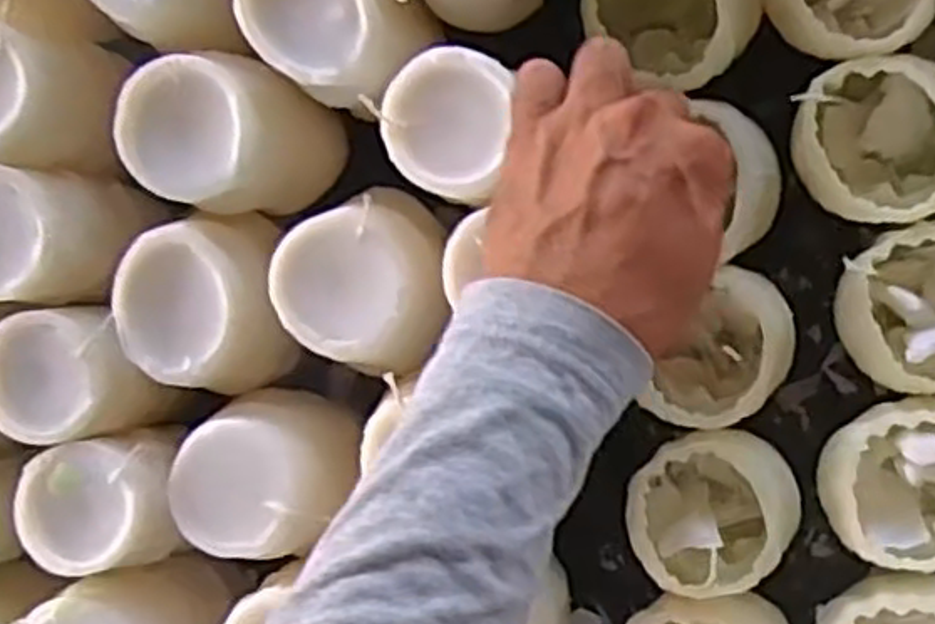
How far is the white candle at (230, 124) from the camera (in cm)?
47.2
